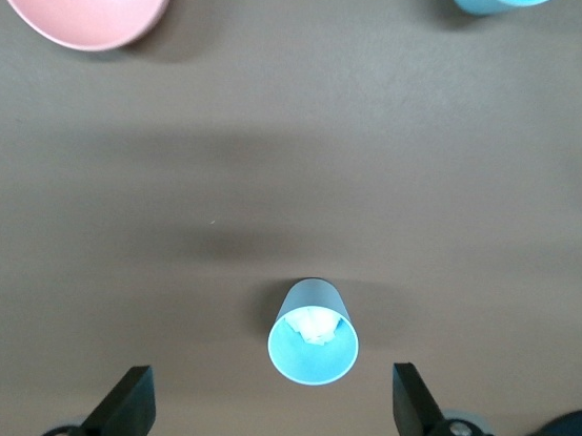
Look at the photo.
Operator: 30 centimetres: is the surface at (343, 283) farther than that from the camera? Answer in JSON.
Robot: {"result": true}
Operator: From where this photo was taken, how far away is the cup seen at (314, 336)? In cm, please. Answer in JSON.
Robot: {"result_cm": 40.0}
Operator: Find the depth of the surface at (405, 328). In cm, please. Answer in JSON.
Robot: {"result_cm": 42.1}
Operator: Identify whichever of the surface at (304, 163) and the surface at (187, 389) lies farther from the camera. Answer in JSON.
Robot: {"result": "surface at (187, 389)"}
